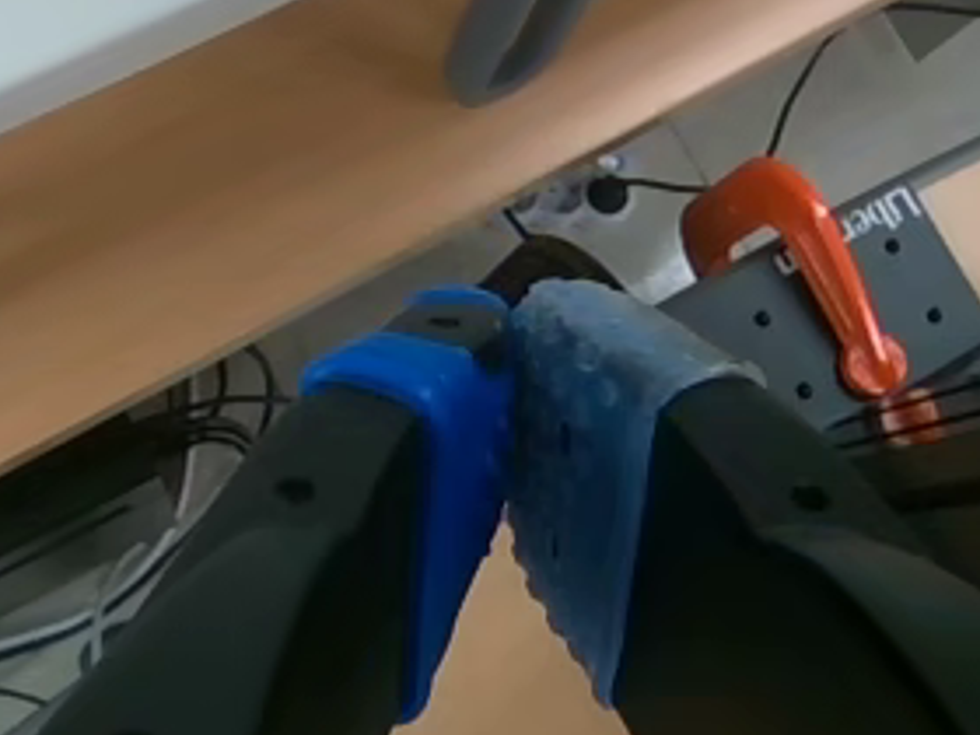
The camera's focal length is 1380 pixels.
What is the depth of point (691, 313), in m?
0.504
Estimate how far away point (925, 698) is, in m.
0.072
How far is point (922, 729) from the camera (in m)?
0.072
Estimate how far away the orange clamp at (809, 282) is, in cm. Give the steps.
Real span ≈ 10.4 cm
Endpoints: (714, 187), (907, 380)
Span in pixels = √((907 − 714)² + (380 − 187)²) = 273 px
Depth = focal length × real span ÷ span in pixels = 1380 × 10.4 ÷ 273 = 52.6 cm
